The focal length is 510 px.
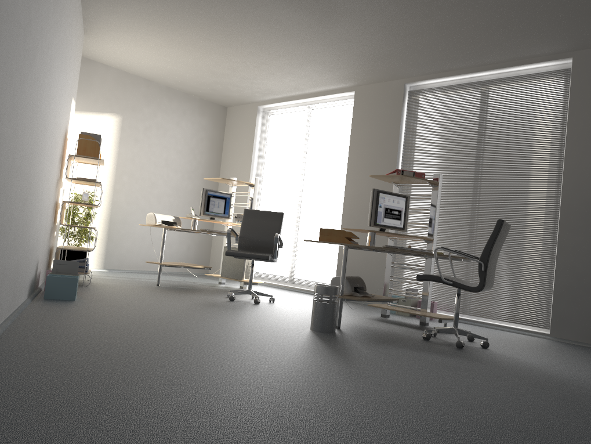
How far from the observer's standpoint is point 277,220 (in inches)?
239

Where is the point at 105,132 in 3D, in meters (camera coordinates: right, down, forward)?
(-2.78, -1.31, 7.51)

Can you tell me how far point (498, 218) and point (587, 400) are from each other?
3.22 m

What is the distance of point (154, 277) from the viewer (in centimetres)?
739

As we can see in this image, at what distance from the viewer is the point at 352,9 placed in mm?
4963

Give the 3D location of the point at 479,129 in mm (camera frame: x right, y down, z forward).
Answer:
(2158, -1082, 6035)

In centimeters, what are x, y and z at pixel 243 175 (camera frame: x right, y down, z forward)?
(-88, -78, 868)

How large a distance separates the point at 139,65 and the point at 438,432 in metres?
6.75

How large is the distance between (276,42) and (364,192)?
227cm

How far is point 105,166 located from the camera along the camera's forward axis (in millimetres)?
7548

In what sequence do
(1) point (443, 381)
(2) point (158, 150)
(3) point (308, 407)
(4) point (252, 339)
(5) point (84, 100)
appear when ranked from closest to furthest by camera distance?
(3) point (308, 407) → (1) point (443, 381) → (4) point (252, 339) → (5) point (84, 100) → (2) point (158, 150)

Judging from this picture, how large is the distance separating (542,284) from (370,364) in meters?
3.12

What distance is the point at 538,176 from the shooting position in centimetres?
553

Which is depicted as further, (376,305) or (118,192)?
(118,192)

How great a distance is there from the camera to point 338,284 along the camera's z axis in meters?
4.52

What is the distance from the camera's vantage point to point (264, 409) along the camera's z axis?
6.77 ft

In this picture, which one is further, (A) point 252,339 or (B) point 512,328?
(B) point 512,328

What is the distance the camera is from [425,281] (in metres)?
5.28

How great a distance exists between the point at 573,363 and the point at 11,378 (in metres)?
3.81

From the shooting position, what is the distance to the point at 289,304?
579cm

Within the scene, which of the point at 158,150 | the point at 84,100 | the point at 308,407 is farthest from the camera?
the point at 158,150

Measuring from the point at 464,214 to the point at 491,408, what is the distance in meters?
3.90
